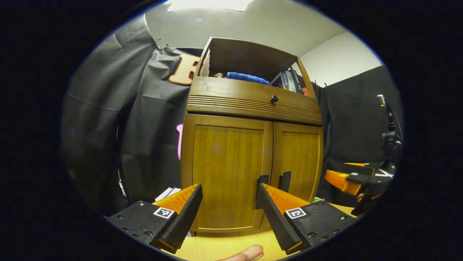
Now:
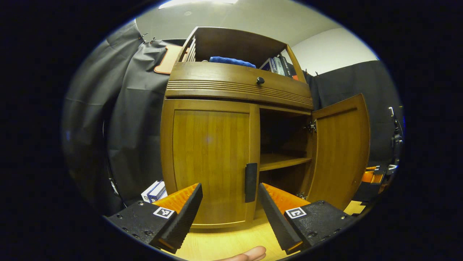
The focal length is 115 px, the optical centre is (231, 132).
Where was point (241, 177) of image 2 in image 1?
[253, 188]
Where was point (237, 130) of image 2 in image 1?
[252, 145]
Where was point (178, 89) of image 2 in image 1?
[199, 105]
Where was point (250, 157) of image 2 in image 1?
[263, 169]
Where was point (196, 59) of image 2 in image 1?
[210, 71]
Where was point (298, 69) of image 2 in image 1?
[308, 83]
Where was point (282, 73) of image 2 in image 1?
[293, 88]
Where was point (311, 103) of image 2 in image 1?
[320, 119]
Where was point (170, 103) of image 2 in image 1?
[192, 118]
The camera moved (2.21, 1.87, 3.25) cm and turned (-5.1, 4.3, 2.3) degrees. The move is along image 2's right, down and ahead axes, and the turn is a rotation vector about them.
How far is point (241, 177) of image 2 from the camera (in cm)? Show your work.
In image 1: (253, 188)
Lens distortion: too large to triangulate
Estimated depth ~ 30.4 cm
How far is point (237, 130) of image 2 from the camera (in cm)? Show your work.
In image 1: (252, 145)
Lens distortion: small
Corrected for the turn = (252, 145) rotated by (5.1, -4.3, -2.3) degrees = (243, 134)
Disparity in x = 243 - 237 = 6 px, too small to triangulate
Estimated depth ~ 31.2 cm
